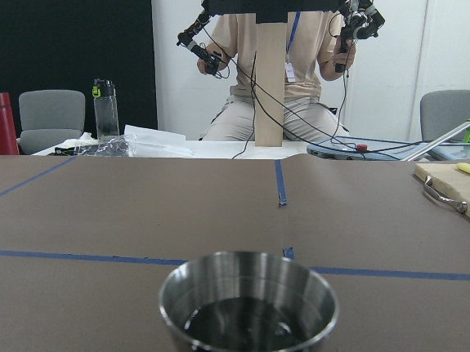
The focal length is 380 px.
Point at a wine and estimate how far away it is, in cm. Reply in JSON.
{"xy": [246, 327], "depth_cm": 12.1}
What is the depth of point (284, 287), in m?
0.12
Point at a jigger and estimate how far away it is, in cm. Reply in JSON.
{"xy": [246, 297], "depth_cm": 12.3}
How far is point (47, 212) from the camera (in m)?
0.48
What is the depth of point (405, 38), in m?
2.34
